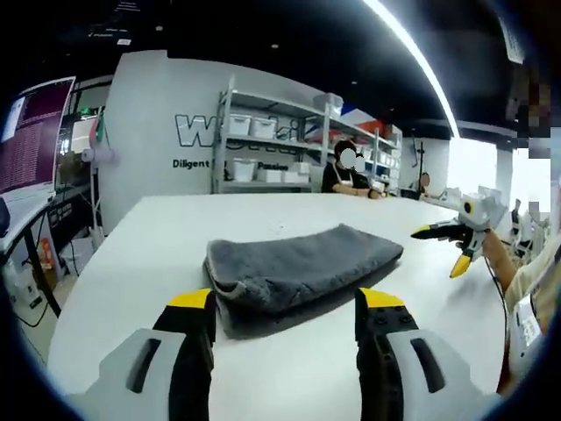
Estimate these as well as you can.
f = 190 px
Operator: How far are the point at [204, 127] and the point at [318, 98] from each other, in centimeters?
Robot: 194.5cm
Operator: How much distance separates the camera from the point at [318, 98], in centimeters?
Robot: 276.6cm
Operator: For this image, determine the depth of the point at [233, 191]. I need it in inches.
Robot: 101.4in
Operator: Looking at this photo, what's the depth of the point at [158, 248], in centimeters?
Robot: 31.6cm
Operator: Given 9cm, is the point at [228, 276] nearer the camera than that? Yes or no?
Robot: no
